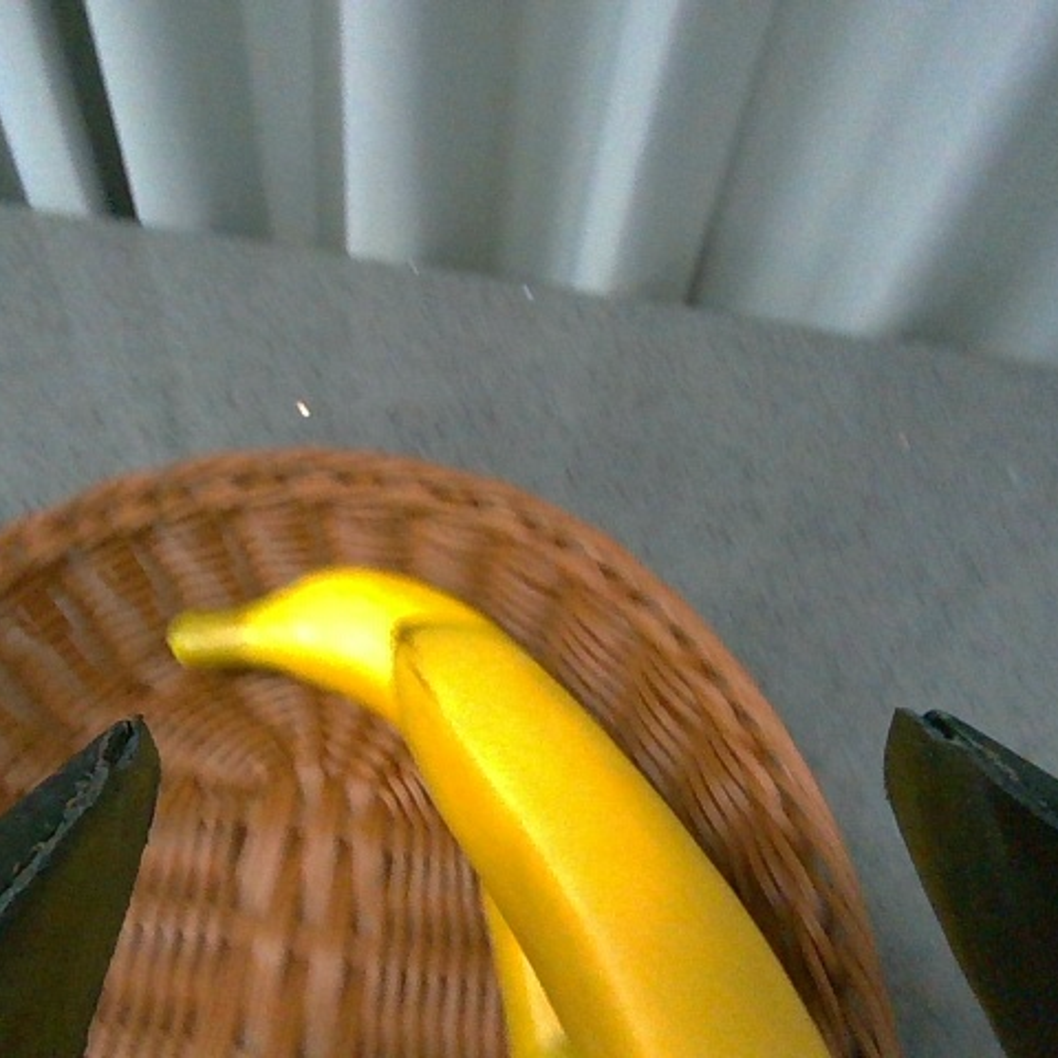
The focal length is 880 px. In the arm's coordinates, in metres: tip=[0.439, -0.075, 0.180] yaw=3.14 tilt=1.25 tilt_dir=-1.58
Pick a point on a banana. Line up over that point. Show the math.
Banana: pixel (629, 953)
Where the gripper would land: (433, 1037)
Gap right in the image ~ 0.031 m
Gap up in the image ~ -0.002 m
Image right, in the arm's axes = (cos(yaw), sin(yaw)) = (cos(3.14), sin(3.14)) = (-1.000, 0.002)
Image up, in the arm's axes = (-sin(yaw), cos(yaw)) = (-0.002, -1.000)
Move = gap right * image right + gap up * image up = 0.031 * (-1.000, 0.002) + (-0.002) * (-0.002, -1.000) = (-0.031, 0.002) m
Target = tip + move = (0.439, -0.075) + (-0.031, 0.002) = (0.408, -0.073) m
Distance to move = sqrt((-0.031)**2 + 0.002**2) = 0.031 m
Lined up before moving (within 0.02 m)? 0.031 >= 0.02, so no
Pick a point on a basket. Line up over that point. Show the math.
Basket: pixel (305, 920)
Where the gripper would land: (433, 1037)
Gap right in the image ~ -0.034 m
Gap up in the image ~ 0.027 m
Image right, in the arm's axes = (cos(yaw), sin(yaw)) = (cos(3.14), sin(3.14)) = (-1.000, 0.002)
Image up, in the arm's axes = (-sin(yaw), cos(yaw)) = (-0.002, -1.000)
Move = gap right * image right + gap up * image up = -0.034 * (-1.000, 0.002) + 0.027 * (-0.002, -1.000) = (0.034, -0.027) m
Target = tip + move = (0.439, -0.075) + (0.034, -0.027) = (0.473, -0.102) m
Distance to move = sqrt(0.034**2 + (-0.027)**2) = 0.043 m
Lined up before moving (within 0.02 m)? 0.043 >= 0.02, so no
